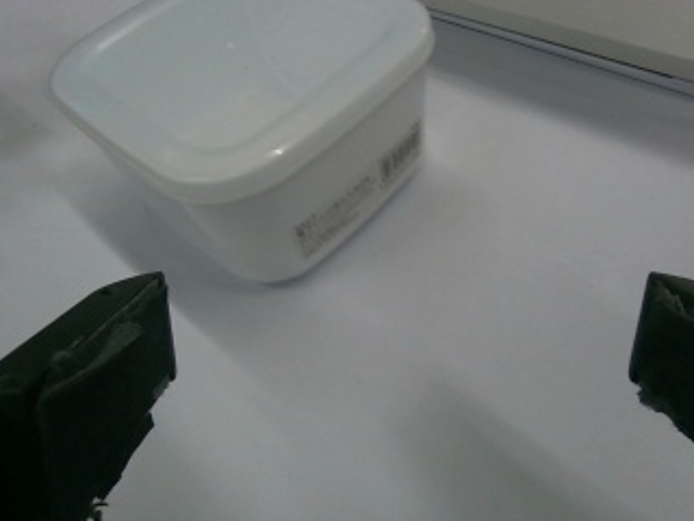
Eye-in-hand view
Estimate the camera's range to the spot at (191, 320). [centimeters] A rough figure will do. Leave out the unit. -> 18
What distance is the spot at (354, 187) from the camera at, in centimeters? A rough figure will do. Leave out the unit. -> 17
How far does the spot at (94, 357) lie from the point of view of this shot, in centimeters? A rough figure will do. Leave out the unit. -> 7
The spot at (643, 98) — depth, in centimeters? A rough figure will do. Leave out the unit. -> 21
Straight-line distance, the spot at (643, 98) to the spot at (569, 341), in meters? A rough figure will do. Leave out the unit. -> 0.13
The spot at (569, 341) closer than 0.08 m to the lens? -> No
